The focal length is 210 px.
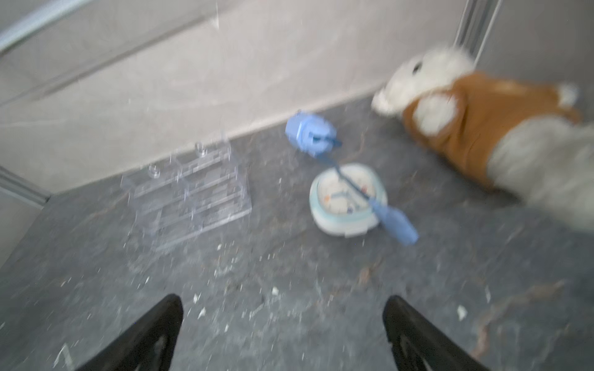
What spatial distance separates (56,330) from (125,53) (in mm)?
480

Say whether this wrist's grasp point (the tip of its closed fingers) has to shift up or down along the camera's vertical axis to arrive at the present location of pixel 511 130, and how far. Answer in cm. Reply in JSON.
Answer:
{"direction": "up", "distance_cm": 10.1}

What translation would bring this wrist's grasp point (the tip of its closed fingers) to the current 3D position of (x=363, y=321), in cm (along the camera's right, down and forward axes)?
(9.1, 9.5, 14.2)

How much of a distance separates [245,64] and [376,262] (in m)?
0.41

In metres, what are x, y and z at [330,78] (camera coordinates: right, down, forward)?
(0.100, -0.217, 0.453)

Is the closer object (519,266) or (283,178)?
(519,266)

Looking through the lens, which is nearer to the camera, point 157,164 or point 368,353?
point 368,353

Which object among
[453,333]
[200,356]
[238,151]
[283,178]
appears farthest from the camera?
[238,151]

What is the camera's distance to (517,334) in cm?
19.6

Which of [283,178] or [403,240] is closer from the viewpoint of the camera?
[403,240]

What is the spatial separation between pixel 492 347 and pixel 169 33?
1.958 feet

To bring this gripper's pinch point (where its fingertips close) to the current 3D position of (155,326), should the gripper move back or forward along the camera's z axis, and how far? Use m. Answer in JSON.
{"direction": "back", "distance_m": 0.026}

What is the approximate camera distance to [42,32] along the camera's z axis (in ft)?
1.20

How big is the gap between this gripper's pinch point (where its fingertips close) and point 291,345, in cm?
19.6

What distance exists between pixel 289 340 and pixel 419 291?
0.16m

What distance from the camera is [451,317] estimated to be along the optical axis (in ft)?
0.71

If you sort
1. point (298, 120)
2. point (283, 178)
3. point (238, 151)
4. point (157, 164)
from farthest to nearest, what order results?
point (157, 164), point (238, 151), point (283, 178), point (298, 120)

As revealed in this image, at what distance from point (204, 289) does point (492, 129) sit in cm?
40.6

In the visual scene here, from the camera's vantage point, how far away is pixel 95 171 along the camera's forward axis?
2.014ft

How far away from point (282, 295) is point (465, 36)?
547 millimetres

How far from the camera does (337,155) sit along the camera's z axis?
0.38 meters

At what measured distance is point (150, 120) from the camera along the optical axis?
1.656ft

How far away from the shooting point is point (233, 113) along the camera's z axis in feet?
1.64

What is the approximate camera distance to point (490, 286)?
0.22m

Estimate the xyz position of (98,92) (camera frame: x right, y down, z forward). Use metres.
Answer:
(-0.399, -0.186, 0.447)

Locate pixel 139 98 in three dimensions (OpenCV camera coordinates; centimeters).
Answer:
(-32.0, -17.9, 46.2)

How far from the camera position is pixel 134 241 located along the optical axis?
41.7 cm
